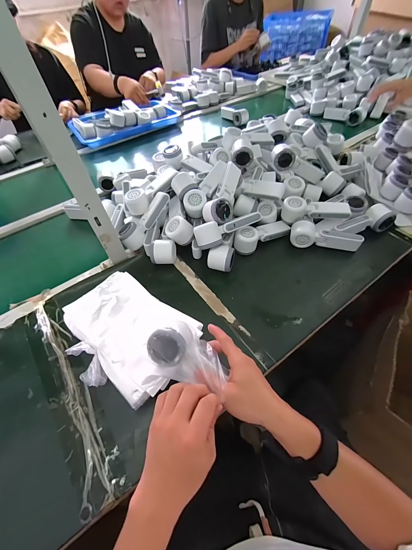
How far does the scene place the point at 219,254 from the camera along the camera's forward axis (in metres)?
0.546

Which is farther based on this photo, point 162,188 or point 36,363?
point 162,188

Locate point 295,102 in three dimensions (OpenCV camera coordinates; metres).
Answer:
(0.444, -0.855, 1.186)

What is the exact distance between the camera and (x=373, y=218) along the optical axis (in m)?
0.616

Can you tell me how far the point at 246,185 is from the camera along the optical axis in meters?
0.627

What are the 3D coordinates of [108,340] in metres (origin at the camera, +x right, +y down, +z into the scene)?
(-0.168, 0.113, 0.410)

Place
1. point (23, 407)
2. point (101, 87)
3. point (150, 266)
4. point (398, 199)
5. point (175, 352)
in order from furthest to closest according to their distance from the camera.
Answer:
1. point (101, 87)
2. point (398, 199)
3. point (150, 266)
4. point (23, 407)
5. point (175, 352)

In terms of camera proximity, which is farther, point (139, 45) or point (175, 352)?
point (139, 45)

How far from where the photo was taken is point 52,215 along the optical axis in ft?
2.466

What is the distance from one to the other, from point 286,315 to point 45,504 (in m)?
0.496

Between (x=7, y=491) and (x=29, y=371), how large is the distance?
0.178m

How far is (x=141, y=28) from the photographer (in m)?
1.399

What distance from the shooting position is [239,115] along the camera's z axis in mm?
1047

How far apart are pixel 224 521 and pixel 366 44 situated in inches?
75.26

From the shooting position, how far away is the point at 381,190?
72.5 cm

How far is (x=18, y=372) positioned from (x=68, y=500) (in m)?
0.243

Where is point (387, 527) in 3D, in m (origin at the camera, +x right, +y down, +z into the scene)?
(0.210, 0.291, 0.276)

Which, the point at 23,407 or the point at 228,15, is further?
the point at 228,15

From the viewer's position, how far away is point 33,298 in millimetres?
568

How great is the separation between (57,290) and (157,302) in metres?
0.263

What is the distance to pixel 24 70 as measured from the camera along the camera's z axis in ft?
1.018

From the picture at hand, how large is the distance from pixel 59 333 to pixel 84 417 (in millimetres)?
177

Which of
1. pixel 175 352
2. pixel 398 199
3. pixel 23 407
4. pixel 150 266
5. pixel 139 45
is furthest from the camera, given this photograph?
pixel 139 45
